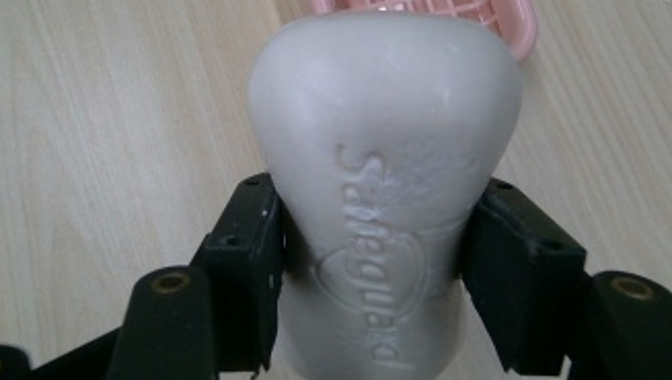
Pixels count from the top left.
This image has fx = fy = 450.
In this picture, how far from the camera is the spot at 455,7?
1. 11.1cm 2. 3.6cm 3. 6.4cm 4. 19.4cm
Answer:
4.
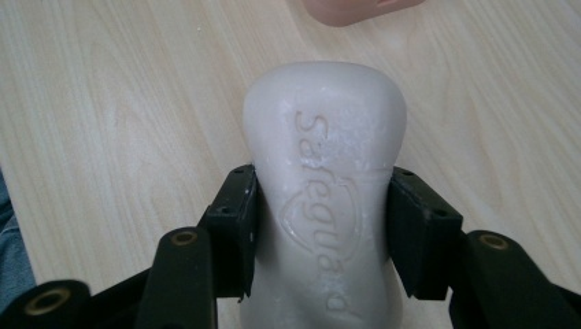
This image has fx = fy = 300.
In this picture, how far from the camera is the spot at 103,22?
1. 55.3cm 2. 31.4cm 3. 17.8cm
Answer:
3.
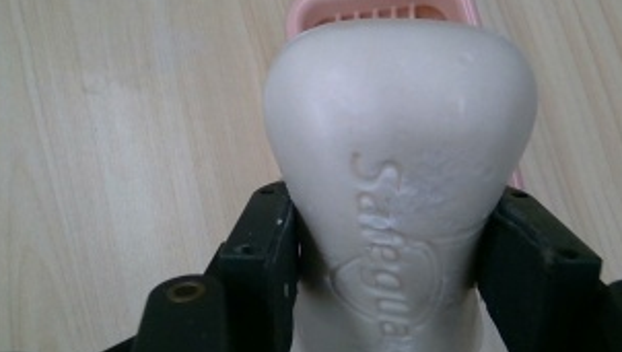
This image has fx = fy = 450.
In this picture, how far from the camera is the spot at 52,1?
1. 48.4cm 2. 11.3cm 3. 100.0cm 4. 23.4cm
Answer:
4.
